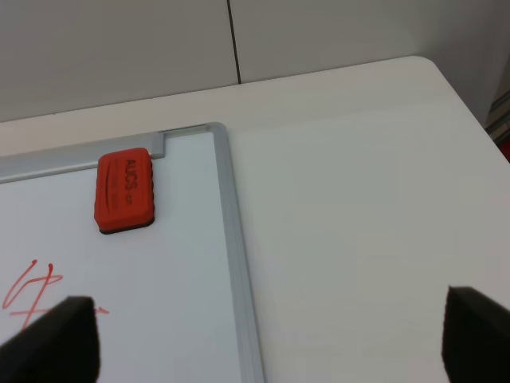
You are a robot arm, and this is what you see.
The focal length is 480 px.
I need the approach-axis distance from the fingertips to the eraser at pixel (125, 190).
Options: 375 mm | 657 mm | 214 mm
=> 375 mm
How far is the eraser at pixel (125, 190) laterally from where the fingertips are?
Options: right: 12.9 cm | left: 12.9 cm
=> left: 12.9 cm
